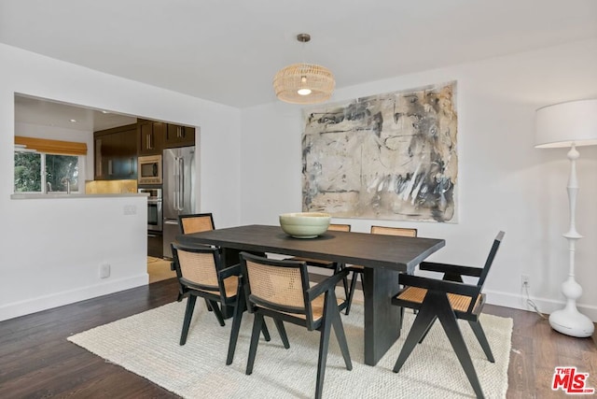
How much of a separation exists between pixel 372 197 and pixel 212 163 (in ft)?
7.66

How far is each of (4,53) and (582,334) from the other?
5.20 metres

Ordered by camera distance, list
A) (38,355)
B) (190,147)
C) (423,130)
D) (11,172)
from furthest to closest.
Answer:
(190,147), (423,130), (11,172), (38,355)

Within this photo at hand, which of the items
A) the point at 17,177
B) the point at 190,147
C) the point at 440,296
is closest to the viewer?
the point at 440,296

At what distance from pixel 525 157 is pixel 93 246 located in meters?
4.40

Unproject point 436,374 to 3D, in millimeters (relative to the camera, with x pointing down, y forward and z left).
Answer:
(1053, 2006, -831)

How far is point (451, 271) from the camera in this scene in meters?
2.34

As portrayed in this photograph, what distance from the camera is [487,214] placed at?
325 centimetres

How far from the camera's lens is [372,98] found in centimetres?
388

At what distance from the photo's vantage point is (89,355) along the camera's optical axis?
7.44 ft

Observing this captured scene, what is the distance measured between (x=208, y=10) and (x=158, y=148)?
356cm

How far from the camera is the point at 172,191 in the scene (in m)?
5.13

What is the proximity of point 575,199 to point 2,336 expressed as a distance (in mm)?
4589

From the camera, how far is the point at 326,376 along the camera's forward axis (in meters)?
1.97

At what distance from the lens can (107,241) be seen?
12.1 feet

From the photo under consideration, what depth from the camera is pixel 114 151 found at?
6410mm

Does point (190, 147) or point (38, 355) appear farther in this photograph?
point (190, 147)

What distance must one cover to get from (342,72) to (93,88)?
2593mm

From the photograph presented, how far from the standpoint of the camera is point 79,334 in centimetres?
258

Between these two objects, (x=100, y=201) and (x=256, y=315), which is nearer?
(x=256, y=315)

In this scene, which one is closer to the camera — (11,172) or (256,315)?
(256,315)

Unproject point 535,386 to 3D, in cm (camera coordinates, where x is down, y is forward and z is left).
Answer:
(106, 189, -135)

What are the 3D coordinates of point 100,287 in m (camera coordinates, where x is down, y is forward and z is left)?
(0.94, 3.57, 2.13)
